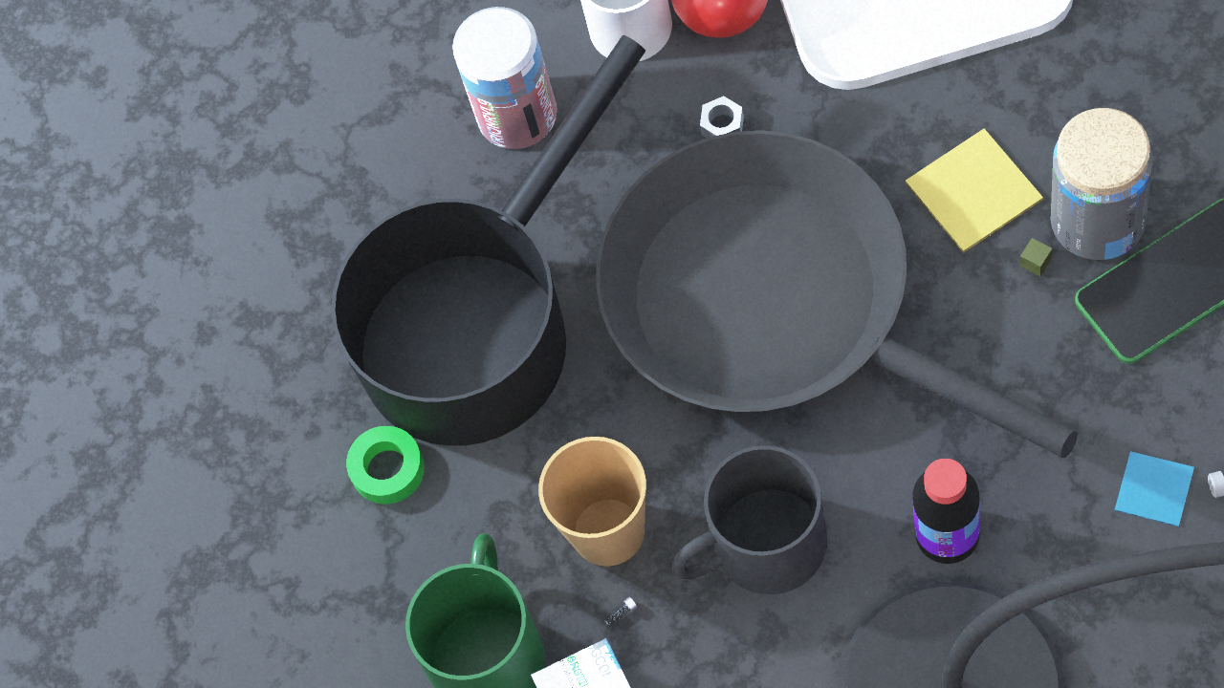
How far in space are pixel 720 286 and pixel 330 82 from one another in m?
0.38

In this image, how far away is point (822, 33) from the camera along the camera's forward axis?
7.598 ft

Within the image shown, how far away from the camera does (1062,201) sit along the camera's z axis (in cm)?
214.5

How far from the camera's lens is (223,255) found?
2304mm

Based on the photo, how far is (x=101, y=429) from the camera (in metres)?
2.25

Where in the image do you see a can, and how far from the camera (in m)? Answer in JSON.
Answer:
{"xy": [505, 77], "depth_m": 2.202}

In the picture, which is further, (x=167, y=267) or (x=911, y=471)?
(x=167, y=267)

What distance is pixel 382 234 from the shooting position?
2.20 meters

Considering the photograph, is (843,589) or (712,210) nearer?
(843,589)

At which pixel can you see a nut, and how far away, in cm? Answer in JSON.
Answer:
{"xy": [719, 110], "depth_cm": 229.3}

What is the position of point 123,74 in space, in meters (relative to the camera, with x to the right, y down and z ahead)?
(-0.409, -0.226, 2.386)

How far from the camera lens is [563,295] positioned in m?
2.25

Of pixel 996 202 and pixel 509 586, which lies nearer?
pixel 509 586

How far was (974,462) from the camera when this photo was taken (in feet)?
7.06

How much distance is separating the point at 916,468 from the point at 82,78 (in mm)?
780

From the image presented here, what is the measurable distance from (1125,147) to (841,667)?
0.44 meters

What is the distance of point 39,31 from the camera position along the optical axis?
7.917 feet

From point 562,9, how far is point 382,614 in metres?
0.54

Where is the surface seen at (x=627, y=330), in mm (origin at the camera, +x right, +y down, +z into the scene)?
(12, -11, 2207)
